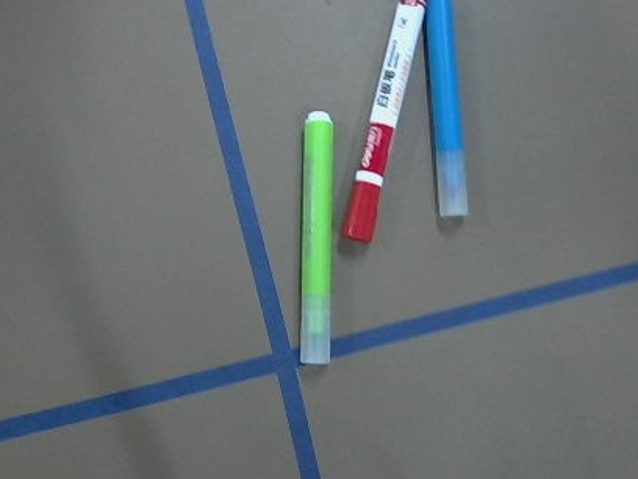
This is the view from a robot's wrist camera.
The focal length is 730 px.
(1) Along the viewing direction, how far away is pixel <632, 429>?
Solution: 39.7 centimetres
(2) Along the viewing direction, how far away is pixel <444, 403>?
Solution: 39.1 centimetres
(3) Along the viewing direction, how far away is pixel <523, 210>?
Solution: 40.6 centimetres
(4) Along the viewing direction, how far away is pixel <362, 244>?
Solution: 39.6 centimetres
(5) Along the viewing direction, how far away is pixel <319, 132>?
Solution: 38.8 centimetres
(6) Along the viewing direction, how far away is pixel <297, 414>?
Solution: 38.4 centimetres
